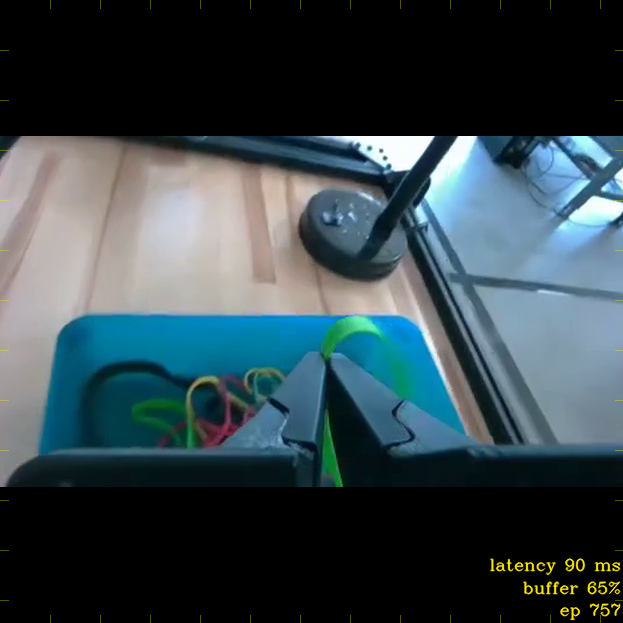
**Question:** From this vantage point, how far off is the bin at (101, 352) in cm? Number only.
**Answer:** 24.6

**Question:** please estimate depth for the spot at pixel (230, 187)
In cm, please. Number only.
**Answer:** 44.9

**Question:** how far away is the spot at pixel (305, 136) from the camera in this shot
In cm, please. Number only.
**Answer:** 54.0

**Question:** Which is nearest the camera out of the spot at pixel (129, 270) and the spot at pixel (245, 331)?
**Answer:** spot at pixel (245, 331)

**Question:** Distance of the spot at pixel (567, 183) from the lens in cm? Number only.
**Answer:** 307.0

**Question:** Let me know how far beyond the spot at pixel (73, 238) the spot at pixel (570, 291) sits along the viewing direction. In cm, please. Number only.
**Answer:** 194.1

